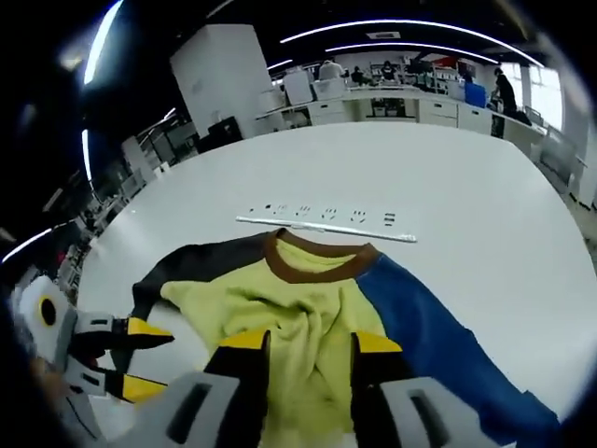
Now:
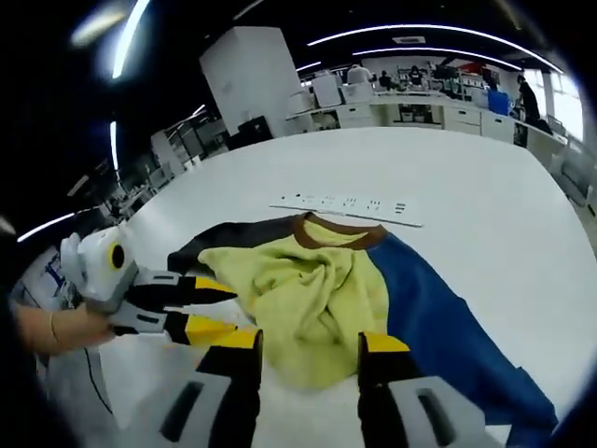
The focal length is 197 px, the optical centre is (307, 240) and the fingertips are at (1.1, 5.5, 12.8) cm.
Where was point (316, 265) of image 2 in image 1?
[297, 312]
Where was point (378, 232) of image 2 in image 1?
[367, 254]
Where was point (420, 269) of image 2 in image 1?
[420, 299]
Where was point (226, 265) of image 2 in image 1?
[189, 302]
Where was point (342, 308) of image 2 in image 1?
[332, 363]
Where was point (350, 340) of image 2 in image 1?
[342, 397]
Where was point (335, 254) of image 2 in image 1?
[318, 297]
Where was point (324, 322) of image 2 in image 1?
[311, 381]
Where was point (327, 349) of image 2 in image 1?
[318, 411]
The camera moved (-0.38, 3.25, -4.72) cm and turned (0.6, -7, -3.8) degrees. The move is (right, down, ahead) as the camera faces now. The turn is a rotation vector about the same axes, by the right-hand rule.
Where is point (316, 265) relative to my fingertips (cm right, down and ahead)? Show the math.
Match in image 1: (297, 312)
Lens distortion: small
With the camera's turn undone = (297, 312) rotated by (-0.6, 7, 3.8) degrees = (316, 314)
Shift in y = 314 - 265 = 49 px
Pixels from centre = 314 - 240 = 74 px
Depth = (focal length × move down - pixels from centre × move ahead) / shift = (197 × 3.25 - 74 × (-4.72)) / 49 = (640.25 - (-349.28)) / 49 = 989.53 / 49 = 20.2 cm
Right of the camera = (x - centre x) × depth / focal length = (316 - 307) × 20.2 / 197 = 0.9 cm
Down from the camera = (y - centre y) × depth / focal length = (265 - 240) × 20.2 / 197 = 2.6 cm
Offset = (right, down, depth) - fingertips = (0.9, 2.6, 20.2) - (1.1, 5.5, 12.8) = (-0.2, -2.9, 7.4) cm
Between the fingers? no
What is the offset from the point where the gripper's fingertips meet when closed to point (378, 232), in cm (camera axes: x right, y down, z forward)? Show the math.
Match in image 1: (367, 254)
Lens distortion: small
With the camera's turn undone = (367, 254) rotated by (-0.6, 7, 3.8) degrees = (393, 262)
Shift in y = 262 - 232 = 30 px
Pixels from centre = 262 - 240 = 22 px
Depth = (focal length × move down - pixels from centre × move ahead) / shift = (197 × 3.25 - 22 × (-4.72)) / 30 = (640.25 - (-103.84)) / 30 = 744.09 / 30 = 24.8 cm
Right of the camera ≈ 9.4 cm
Down from the camera ≈ -1.0 cm
Offset = (right, down, depth) - fingertips = (9.4, -1.0, 24.8) - (1.1, 5.5, 12.8) = (8.3, -6.5, 12.0) cm
Between the fingers? no
